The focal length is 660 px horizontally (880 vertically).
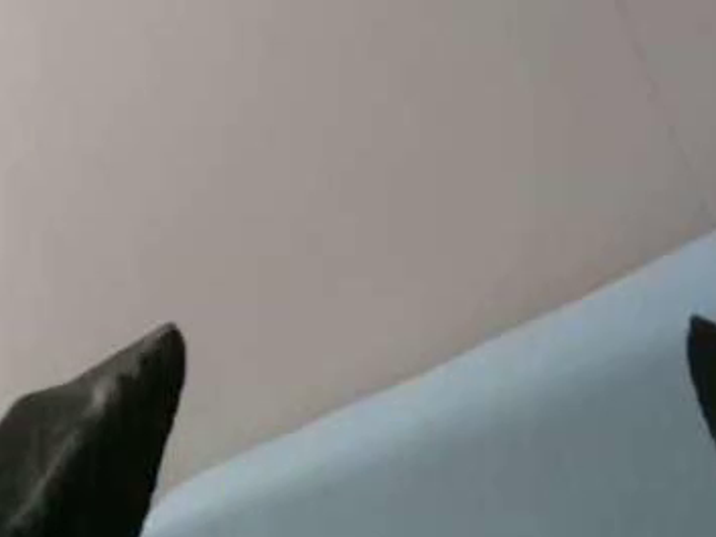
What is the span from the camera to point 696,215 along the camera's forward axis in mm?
623

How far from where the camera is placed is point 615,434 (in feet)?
1.870

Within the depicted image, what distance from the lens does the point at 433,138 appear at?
31.08 inches

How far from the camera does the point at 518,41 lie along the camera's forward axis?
68.7cm

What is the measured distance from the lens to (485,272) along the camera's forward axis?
0.803 metres

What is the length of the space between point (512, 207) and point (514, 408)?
188mm

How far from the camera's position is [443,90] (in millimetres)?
760

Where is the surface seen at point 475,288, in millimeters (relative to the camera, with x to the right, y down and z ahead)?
(147, 20, 821)

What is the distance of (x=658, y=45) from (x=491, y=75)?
0.173 metres

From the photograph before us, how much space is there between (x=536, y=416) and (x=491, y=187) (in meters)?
0.220

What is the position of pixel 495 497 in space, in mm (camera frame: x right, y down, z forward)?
(150, 186, 696)

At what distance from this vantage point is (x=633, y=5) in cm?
60.4

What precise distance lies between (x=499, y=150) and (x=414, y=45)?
5.21 inches

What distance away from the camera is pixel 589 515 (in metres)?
0.618

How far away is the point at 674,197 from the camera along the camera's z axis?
631 millimetres

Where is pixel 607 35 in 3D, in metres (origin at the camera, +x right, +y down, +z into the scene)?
(0.235, -0.163, 0.628)
